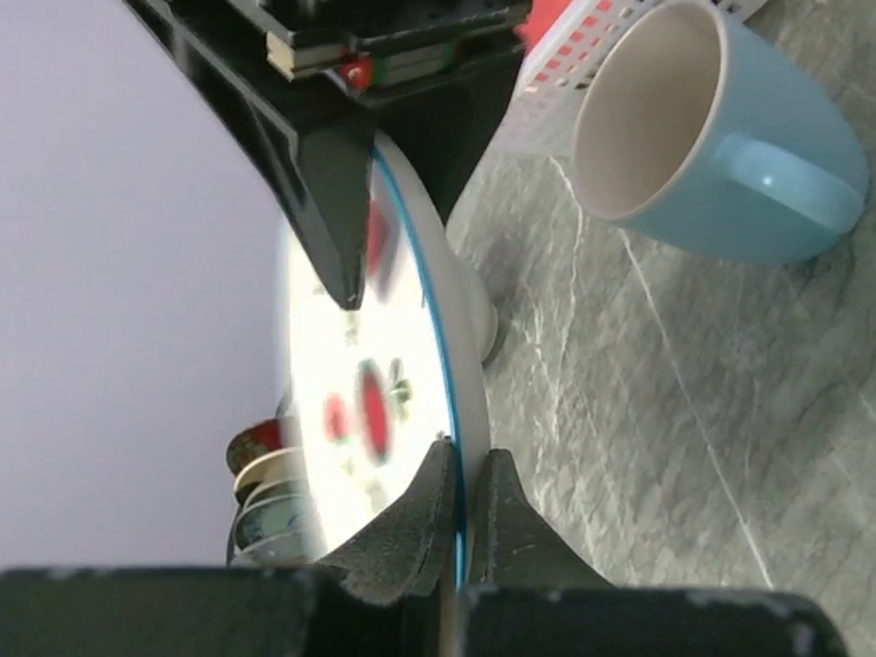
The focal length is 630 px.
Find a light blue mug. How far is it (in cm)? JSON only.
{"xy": [710, 149], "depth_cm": 20.1}
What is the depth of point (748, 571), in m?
0.28
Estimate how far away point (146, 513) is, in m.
0.81
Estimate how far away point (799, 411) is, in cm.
26.8
